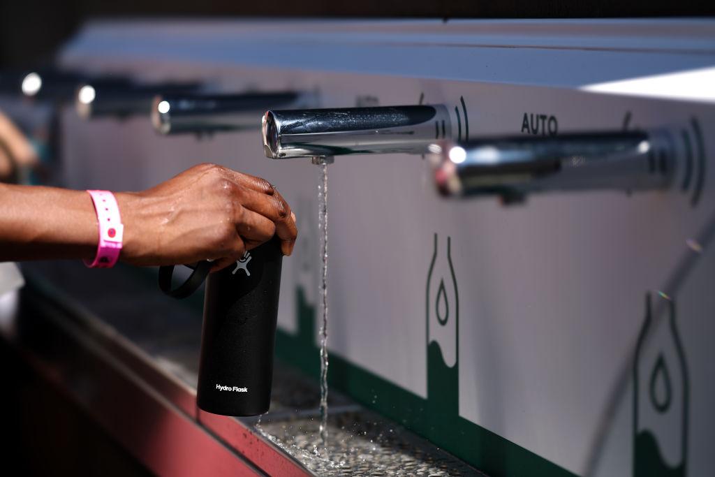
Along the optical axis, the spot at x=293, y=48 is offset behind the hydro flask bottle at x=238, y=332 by 0.40m.
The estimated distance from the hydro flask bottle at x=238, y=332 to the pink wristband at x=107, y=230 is 0.18m.
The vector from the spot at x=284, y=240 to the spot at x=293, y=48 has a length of 0.47m.
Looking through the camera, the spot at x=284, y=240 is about 1.54m away.
